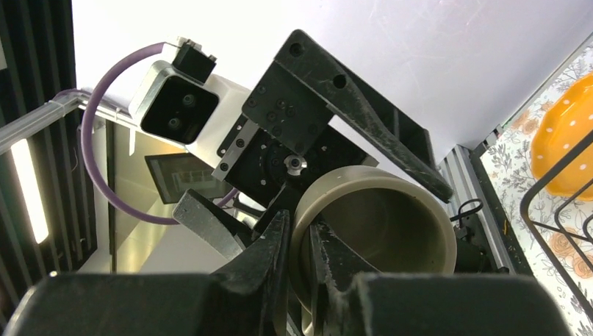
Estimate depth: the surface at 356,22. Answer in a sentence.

The camera sees the surface at 356,22 at a depth of 616 millimeters.

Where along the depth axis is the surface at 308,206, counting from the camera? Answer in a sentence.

The camera depth at the surface at 308,206 is 120 millimeters.

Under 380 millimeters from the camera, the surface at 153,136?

yes

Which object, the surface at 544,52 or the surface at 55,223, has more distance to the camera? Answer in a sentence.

Comparing the surface at 544,52 with the surface at 55,223, the object at greater depth is the surface at 55,223.

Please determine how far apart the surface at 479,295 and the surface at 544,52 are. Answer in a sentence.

From the surface at 479,295 to the surface at 544,52 it is 746 millimeters.

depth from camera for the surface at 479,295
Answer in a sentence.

From the lens, the surface at 479,295 is about 31 millimeters away.

